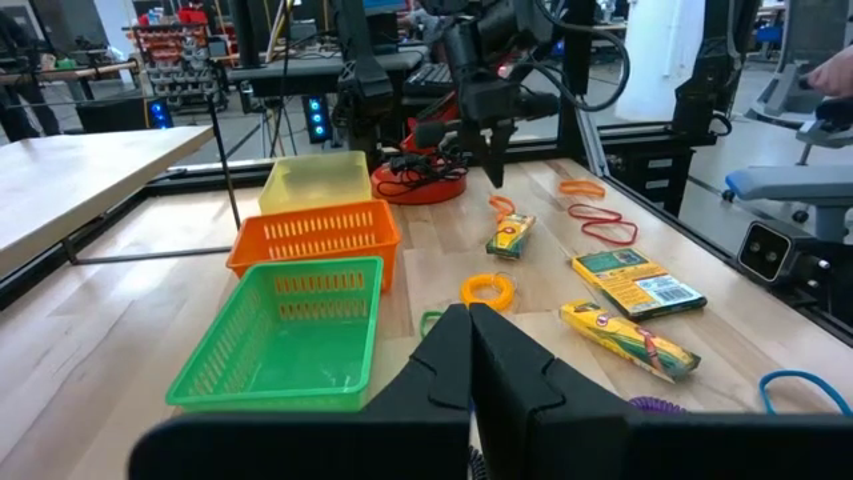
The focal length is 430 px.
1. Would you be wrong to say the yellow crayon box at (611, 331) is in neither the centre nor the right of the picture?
Yes.
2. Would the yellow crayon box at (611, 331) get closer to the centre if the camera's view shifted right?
Yes.
